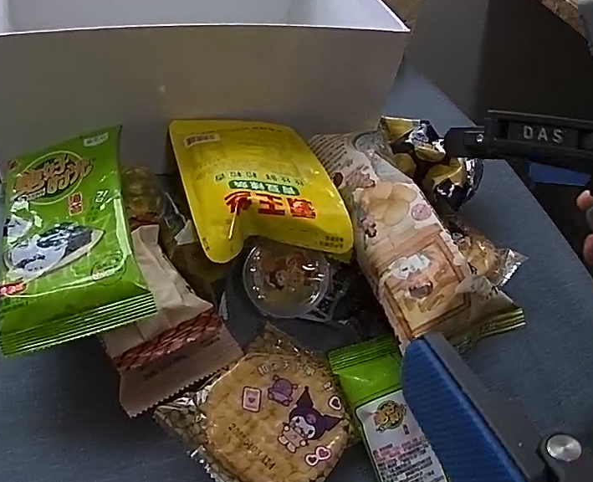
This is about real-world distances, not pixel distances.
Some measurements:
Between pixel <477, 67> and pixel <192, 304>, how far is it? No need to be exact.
791 mm.
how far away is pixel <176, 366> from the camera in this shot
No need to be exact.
251 mm.
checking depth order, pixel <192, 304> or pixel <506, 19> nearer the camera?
Pixel <192, 304>.
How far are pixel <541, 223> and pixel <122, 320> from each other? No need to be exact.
372 mm.
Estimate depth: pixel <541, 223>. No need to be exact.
432 mm.
